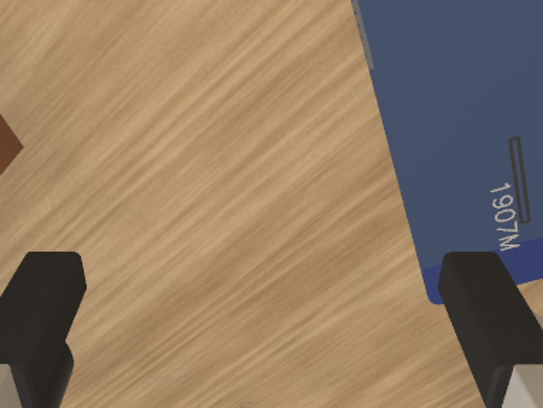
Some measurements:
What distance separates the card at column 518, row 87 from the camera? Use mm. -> Around 119 mm.
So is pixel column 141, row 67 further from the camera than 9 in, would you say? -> No.
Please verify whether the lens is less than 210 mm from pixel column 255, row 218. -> Yes.
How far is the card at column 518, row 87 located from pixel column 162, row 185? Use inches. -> Around 3.1 in.
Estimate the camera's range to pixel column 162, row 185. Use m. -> Around 0.130 m.
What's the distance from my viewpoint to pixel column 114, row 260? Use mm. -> Around 141 mm.
